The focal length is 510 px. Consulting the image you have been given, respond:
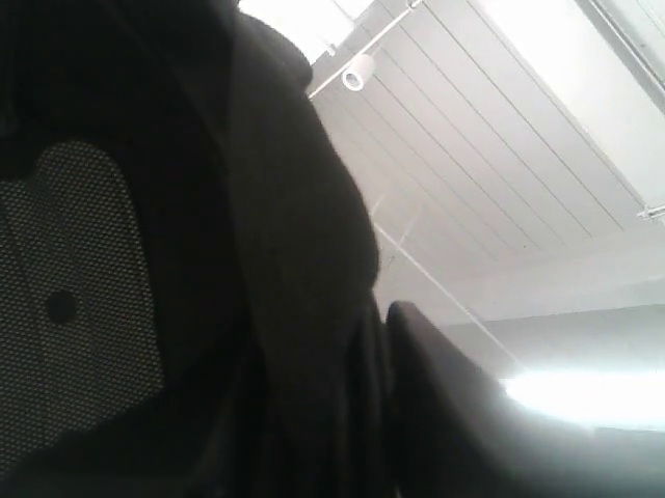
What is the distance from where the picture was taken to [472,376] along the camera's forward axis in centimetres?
8.3

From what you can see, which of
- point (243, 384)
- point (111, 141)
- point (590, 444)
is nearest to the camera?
point (590, 444)

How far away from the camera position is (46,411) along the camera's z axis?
0.179 m

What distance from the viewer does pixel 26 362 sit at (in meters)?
0.179

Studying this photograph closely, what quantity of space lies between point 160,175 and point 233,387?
0.340ft

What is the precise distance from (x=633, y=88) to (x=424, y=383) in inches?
109.09

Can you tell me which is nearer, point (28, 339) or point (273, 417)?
point (273, 417)

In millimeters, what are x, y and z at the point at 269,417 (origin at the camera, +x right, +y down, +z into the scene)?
(-11, 36, 96)

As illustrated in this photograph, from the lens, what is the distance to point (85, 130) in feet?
0.548

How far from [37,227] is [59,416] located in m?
0.066

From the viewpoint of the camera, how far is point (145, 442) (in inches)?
2.38

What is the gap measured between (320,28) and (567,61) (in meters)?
1.330

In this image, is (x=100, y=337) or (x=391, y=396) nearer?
(x=391, y=396)

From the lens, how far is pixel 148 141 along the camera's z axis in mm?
161

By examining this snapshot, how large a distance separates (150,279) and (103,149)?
46 millimetres

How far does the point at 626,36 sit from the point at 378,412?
254.2 cm

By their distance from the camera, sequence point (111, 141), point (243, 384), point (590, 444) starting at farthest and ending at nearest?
point (111, 141)
point (243, 384)
point (590, 444)

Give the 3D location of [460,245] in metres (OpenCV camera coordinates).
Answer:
(1.277, 0.190, 5.022)

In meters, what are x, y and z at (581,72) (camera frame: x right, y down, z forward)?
(1.184, -0.728, 2.440)

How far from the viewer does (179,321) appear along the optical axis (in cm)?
17.5

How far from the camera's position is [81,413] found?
0.588ft

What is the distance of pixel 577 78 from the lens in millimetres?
2481
